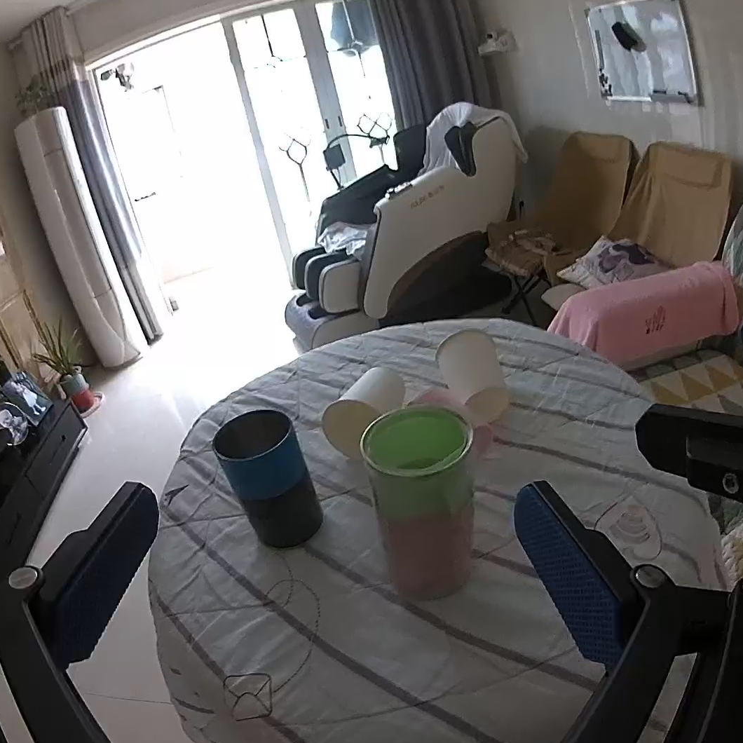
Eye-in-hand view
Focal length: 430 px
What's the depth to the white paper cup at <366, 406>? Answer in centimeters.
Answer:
Around 39.4 cm
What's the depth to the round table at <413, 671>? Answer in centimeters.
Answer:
Around 22.7 cm
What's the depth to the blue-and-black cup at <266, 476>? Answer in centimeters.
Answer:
Around 30.7 cm
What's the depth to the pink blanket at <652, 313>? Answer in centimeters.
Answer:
Around 82.6 cm
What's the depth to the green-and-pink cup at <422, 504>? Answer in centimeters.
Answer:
Around 23.3 cm
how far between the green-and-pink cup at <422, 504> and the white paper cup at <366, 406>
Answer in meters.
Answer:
Around 0.167 m
